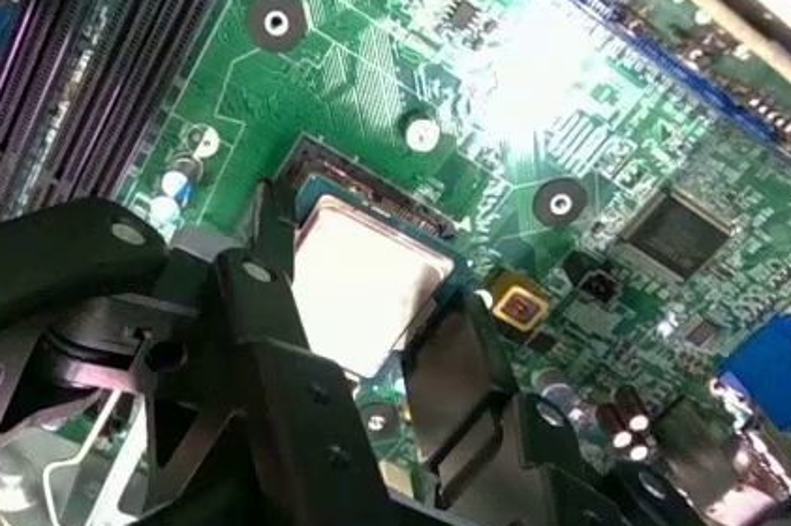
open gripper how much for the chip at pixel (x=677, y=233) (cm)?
1.5 centimeters
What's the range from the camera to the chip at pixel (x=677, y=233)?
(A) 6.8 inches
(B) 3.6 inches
A
